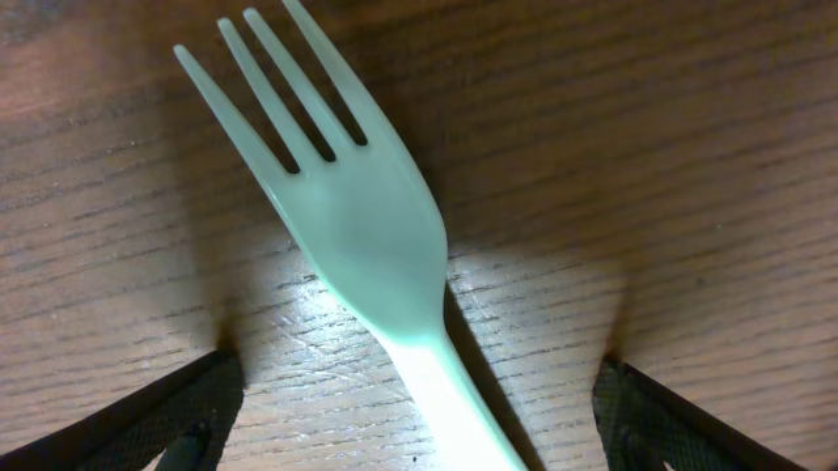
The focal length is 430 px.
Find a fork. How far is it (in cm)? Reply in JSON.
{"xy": [356, 208], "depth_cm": 7.2}
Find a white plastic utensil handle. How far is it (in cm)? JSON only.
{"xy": [473, 442], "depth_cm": 9.9}
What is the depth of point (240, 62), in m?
0.065
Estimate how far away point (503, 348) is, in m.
0.090
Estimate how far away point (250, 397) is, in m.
0.099
